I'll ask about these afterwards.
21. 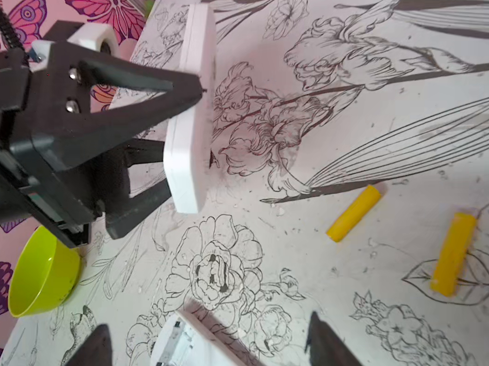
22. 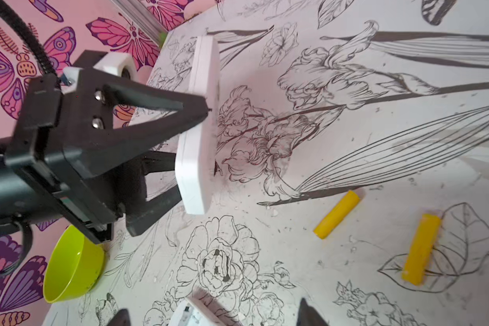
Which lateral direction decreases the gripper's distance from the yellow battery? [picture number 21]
Right.
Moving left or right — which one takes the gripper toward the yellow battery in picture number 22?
Right.
